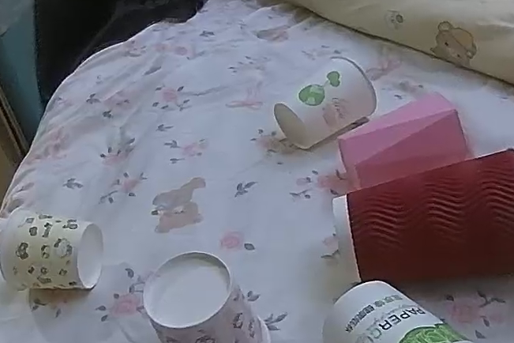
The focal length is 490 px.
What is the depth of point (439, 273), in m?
0.301
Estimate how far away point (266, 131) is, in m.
0.486
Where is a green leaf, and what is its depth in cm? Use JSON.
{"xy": [327, 101], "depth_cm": 43.2}
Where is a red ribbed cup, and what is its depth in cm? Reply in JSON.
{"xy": [441, 216], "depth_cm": 28.7}
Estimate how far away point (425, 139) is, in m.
0.377
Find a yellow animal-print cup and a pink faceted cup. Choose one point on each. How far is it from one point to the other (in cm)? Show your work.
Yellow animal-print cup: pixel (50, 251), depth: about 32.8 cm
Pink faceted cup: pixel (402, 145), depth: about 37.7 cm
Gap in the image plane: about 28.1 cm
Depth gap = 37.7 - 32.8 = 4.9 cm
Straight-line distance = sqrt(gap in the image plane^2 + depth gap^2) = sqrt(28.1^2 + 4.9^2) = 28.5 cm
